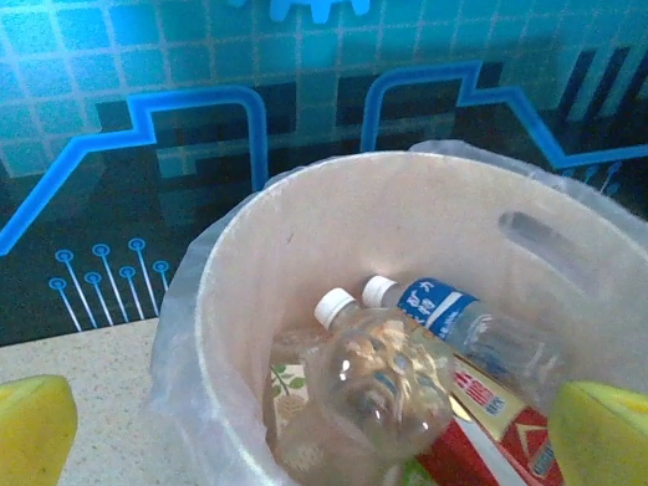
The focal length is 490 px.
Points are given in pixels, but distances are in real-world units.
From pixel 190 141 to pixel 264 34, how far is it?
11.9cm

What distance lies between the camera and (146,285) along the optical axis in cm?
55.2

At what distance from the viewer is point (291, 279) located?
37.6 centimetres

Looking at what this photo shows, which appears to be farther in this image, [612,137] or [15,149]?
[612,137]

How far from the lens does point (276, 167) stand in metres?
0.492

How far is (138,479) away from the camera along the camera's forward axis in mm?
462

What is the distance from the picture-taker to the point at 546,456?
0.905ft

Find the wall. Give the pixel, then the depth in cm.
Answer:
(93, 51), 36.3 cm

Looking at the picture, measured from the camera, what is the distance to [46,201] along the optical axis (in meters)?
0.441

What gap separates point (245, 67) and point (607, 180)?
525mm

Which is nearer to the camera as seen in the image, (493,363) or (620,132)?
(493,363)

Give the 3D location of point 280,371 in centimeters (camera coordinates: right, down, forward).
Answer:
(-3.2, 9.3, 35.5)

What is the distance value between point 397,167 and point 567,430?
0.904 feet

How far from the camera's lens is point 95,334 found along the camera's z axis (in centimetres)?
56.9

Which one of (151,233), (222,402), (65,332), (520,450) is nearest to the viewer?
(222,402)

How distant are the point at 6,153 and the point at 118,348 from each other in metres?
0.258

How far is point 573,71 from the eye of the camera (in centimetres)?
51.8

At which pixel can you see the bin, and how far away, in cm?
(316, 226), 36.5 cm

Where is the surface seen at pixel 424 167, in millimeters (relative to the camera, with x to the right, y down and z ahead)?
(72, -55, 351)
